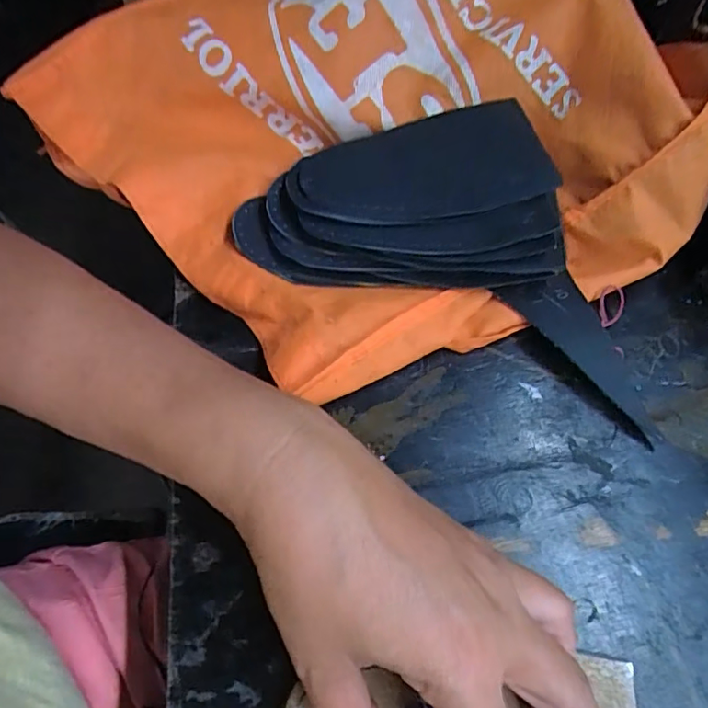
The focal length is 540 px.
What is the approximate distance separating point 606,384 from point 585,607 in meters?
0.11

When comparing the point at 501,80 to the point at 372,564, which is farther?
the point at 501,80

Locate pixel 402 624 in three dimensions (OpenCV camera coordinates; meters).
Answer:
(0.015, 0.084, 0.167)

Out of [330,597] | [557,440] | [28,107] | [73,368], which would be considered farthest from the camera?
[28,107]

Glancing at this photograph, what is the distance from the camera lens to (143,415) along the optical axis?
187 millimetres

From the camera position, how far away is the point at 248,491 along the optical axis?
0.18 metres

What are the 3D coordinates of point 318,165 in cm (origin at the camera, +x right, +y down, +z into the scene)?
(-2.1, -11.4, 32.5)

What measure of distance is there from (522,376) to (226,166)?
222 millimetres

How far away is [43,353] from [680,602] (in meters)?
0.29

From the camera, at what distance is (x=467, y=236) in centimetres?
30.1

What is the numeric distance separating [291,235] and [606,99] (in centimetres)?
19.5

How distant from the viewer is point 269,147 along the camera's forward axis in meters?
0.35

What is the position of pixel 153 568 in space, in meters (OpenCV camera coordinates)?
(-0.122, 0.130, 0.327)

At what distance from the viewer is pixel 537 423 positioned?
28.7 centimetres

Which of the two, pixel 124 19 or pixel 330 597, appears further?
pixel 124 19

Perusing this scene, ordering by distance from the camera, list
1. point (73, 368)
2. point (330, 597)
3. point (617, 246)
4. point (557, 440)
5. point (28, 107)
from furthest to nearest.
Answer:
point (28, 107)
point (617, 246)
point (557, 440)
point (73, 368)
point (330, 597)

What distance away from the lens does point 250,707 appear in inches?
8.81

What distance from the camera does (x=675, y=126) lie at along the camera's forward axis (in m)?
0.28

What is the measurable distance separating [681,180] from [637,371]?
0.10m

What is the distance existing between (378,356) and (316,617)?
14.2 centimetres

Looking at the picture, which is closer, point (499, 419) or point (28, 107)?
point (499, 419)

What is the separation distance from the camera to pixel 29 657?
23.3 centimetres

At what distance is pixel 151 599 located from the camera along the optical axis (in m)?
0.32
